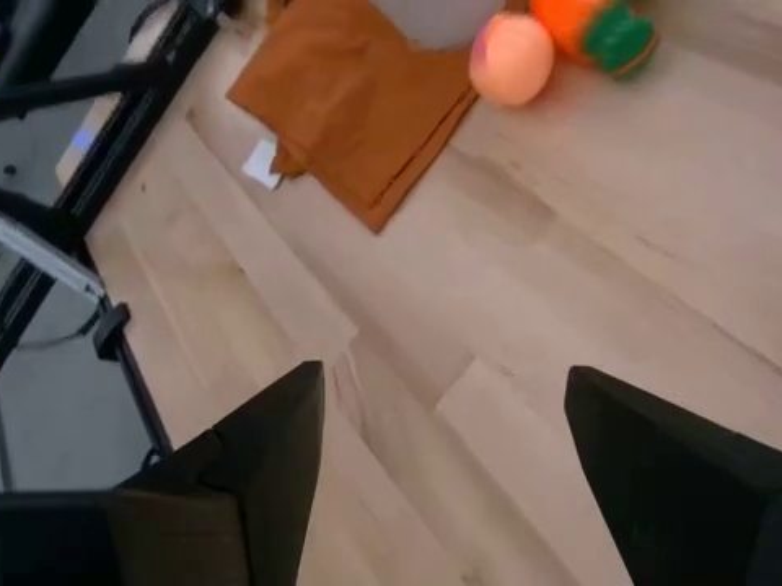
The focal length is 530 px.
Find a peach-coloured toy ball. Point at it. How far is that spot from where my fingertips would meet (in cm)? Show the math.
Where the fingertips would meet: at (440, 386), depth ~ 10.9 cm
Peach-coloured toy ball: at (512, 56), depth ~ 30.3 cm
Forward = object depth - fingertip depth = 30.3 - 10.9 = 19.4 cm
Right of the fingertips ~ 6.0 cm
Down from the fingertips ~ -15.8 cm
Distance = sqrt(forward**2 + right**2 + down**2) = sqrt(19.4**2 + 6.0**2 + (-15.8)**2) = 25.7 cm
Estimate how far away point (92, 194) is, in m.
0.619
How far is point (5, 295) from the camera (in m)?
0.679
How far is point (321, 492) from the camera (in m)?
0.352
